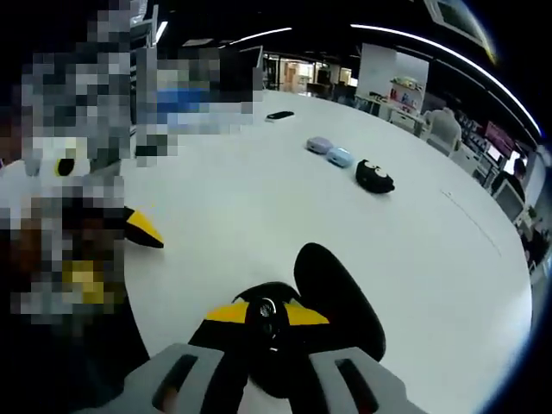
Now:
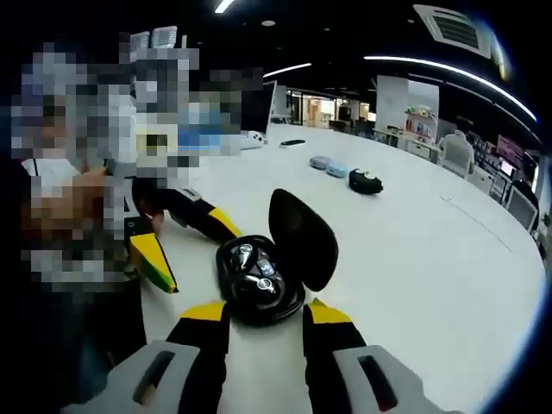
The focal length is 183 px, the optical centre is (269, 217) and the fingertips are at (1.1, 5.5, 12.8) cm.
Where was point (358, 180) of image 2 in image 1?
[368, 177]
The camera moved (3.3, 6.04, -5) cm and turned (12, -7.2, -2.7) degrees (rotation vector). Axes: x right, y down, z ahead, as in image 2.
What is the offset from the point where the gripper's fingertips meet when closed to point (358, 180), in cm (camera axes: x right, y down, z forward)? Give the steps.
Same point in image 1: (368, 177)
Lens distortion: too large to triangulate
Depth by eye ~ 29.2 cm
Right of the camera ~ 15.7 cm
Down from the camera ~ -6.6 cm
Offset = (right, down, depth) - fingertips = (15.7, -6.6, 29.2) - (1.1, 5.5, 12.8) = (14.6, -12.1, 16.4) cm
Between the fingers? no
